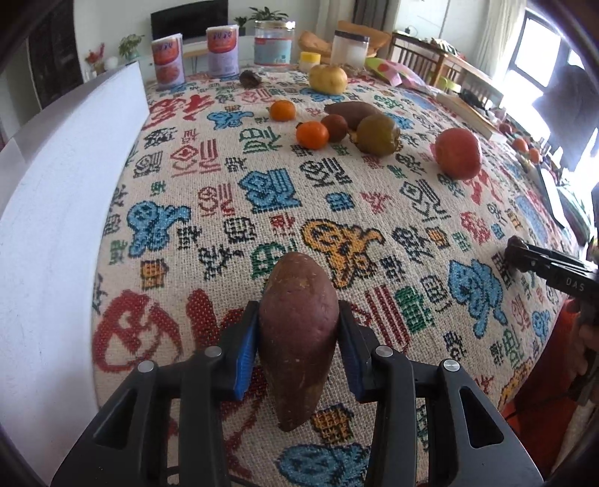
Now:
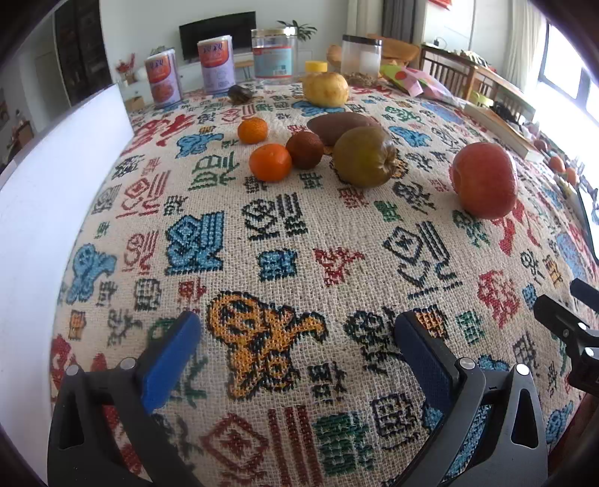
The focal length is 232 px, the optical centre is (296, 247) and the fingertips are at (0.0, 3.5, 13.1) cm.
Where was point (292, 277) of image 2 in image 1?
[353, 208]
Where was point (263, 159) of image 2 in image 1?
[311, 132]
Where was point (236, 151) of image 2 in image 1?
[271, 126]
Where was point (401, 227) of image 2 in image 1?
[407, 182]
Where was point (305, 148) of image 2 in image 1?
[337, 127]
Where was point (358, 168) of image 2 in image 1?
[379, 142]
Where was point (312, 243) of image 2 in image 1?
[358, 189]
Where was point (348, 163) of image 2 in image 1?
[371, 138]
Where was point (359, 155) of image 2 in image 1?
[380, 133]
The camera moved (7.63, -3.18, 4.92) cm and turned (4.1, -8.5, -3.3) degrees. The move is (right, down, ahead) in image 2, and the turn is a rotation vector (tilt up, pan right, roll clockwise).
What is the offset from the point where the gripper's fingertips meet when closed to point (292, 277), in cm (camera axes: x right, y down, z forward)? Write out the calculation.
Same point in image 1: (353, 208)
Lens distortion: small
Corrected for the turn = (353, 208) rotated by (-4.1, 8.5, 3.3) degrees = (392, 228)
Parallax in x = 392 - 292 = 100 px
Pixels from centre = 392 - 296 = 96 px
Depth = (focal length * move right - pixels from centre * move ahead) / parallax = (232 * 7.63 - 96 * 4.92) / 100 = (1770.16 - 472.32) / 100 = 1297.84 / 100 = 13.0 cm
Right of the camera = (x - centre x) * depth / focal length = (292 - 296) * 13.0 / 232 = -0.2 cm
Down from the camera = (y - centre y) * depth / focal length = (277 - 247) * 13.0 / 232 = 1.7 cm
From the fingertips = (right, down, depth) - fingertips = (-0.2, 1.7, 13.0) - (0.0, 3.5, 13.1) = (-0.2, -1.8, -0.1) cm
Between the fingers? maybe
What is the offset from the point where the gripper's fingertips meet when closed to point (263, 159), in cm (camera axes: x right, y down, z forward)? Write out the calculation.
Same point in image 1: (311, 132)
Lens distortion: small
Corrected for the turn = (311, 132) rotated by (-4.1, 8.5, 3.3) degrees = (351, 152)
Parallax in x = 351 - 263 = 88 px
Pixels from centre = 351 - 296 = 55 px
Depth = (focal length * move right - pixels from centre * move ahead) / parallax = (232 * 7.63 - 55 * 4.92) / 88 = (1770.16 - 270.6) / 88 = 1499.56 / 88 = 17.0 cm
Right of the camera ~ -2.6 cm
Down from the camera ~ -6.9 cm
From the fingertips = (right, down, depth) - fingertips = (-2.6, -6.9, 17.0) - (0.0, 3.5, 13.1) = (-2.6, -10.4, 3.9) cm
Between the fingers? no
